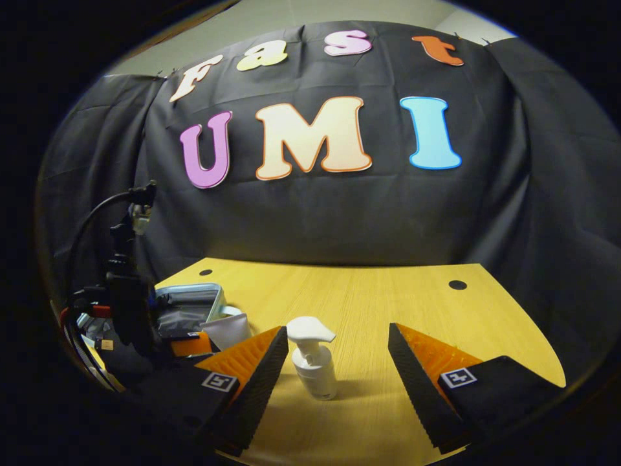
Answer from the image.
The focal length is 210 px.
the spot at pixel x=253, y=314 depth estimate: 503 mm
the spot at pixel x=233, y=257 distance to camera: 873 mm
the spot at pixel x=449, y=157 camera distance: 541 mm
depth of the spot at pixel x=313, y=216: 715 mm
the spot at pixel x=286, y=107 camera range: 657 mm
